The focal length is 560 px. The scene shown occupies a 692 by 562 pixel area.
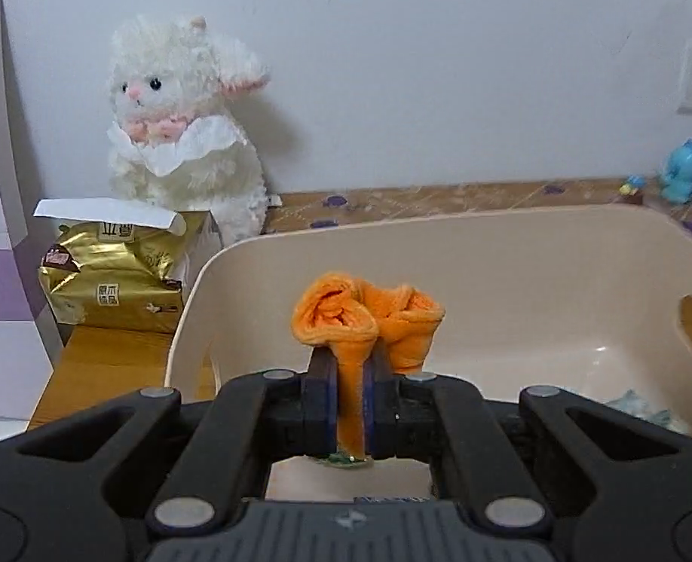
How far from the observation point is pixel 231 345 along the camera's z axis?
1.090 ft

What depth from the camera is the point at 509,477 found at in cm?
7.1

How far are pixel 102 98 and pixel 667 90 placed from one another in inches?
26.00

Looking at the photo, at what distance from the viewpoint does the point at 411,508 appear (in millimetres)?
65

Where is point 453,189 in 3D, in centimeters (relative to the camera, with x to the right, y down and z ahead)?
(12.3, -10.3, 62.9)

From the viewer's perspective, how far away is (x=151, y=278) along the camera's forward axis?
424 mm

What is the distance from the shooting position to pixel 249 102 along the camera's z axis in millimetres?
570

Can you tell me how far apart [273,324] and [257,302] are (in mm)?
21

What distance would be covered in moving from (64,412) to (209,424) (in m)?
0.347

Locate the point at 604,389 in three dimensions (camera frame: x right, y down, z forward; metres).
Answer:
(0.181, 0.080, 0.363)

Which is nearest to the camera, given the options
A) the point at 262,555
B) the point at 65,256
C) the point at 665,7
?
the point at 262,555

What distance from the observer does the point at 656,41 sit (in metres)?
0.537

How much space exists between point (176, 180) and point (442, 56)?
0.300 m

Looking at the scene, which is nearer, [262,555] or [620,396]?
[262,555]

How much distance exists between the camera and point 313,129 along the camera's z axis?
0.592 meters

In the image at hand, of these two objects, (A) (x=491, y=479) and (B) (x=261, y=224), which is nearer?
(A) (x=491, y=479)

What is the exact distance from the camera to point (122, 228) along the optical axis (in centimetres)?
43.3
